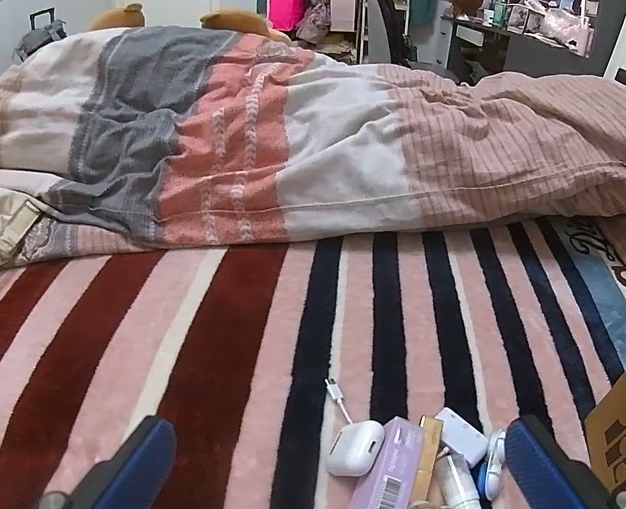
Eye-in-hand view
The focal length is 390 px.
(1) Can you measure pixel (336, 413) to the rumpled duvet @ (342, 154)? Round it.
Solution: Around 0.30 m, point to point.
(2) how about pixel (182, 470), is it farther than 0.4 m from the camera
Return a boolean.
Solution: false
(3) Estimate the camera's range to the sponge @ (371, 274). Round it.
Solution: I'd need a view that shows the sponge, and this one doesn't.
(4) Distance, the white earbud case @ (354, 448) to pixel (606, 112)? Round it.
Solution: Somewhere around 0.54 m.
(5) Find the purple box. Give the pixel, then the depth in metres.
Solution: (383, 480), 0.22 m
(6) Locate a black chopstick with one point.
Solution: There isn't a black chopstick in this view.
